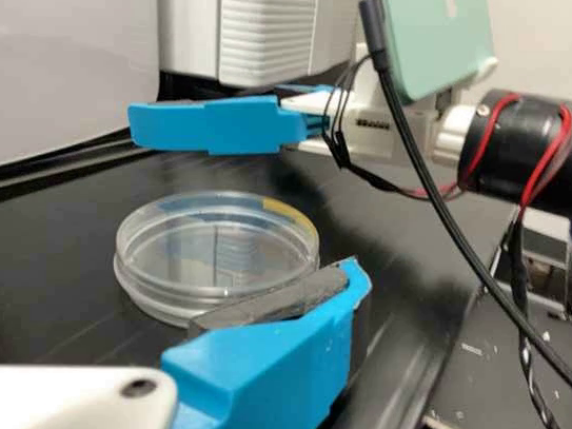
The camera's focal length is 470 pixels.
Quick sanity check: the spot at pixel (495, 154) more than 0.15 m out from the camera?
Yes
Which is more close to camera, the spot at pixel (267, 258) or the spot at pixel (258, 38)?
Should be the spot at pixel (267, 258).
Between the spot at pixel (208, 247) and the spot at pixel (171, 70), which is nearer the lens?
The spot at pixel (208, 247), by the look of it.
